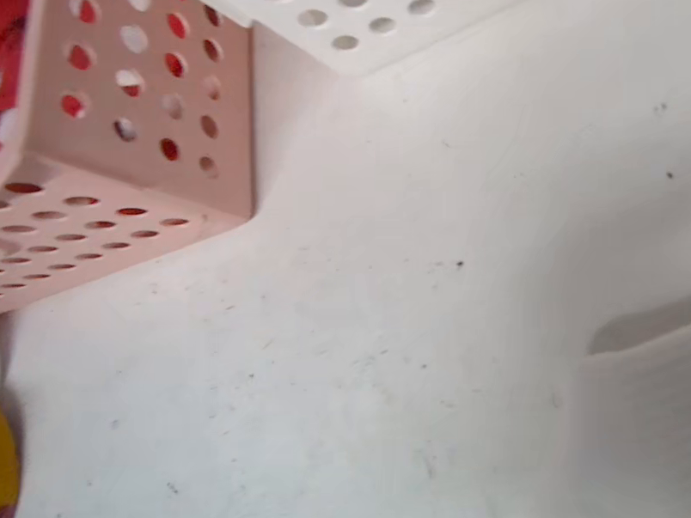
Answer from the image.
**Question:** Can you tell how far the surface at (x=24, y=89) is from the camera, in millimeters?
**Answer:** Estimated at 174 mm.

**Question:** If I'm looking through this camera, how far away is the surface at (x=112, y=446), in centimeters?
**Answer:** Around 26.3 cm.

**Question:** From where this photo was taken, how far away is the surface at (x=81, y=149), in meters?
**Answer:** Looks like 0.184 m.

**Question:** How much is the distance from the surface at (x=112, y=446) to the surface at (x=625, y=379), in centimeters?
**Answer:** The distance is about 20.3 cm.

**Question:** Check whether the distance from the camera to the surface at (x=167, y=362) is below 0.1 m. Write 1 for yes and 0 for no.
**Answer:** 0

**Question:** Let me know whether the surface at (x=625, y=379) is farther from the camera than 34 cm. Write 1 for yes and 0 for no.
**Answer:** 0

